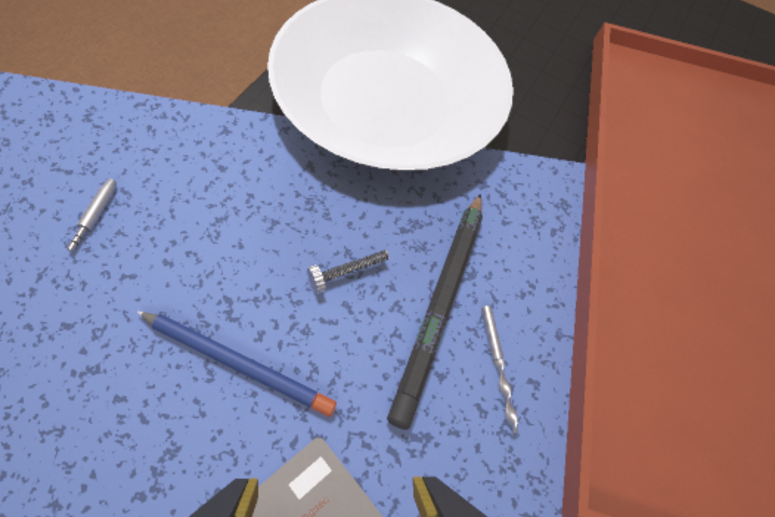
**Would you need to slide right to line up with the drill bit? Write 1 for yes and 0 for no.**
1

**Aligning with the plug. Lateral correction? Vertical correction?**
Move 0.124 metres to the left and 0.089 metres up.

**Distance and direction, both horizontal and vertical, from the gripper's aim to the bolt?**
It needs 0.005 metres to the right and 0.059 metres up.

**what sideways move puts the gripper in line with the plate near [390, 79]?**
Approximately 0.037 metres to the right.

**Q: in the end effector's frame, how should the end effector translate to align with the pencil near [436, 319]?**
Jog 0.050 metres to the right and 0.035 metres up.

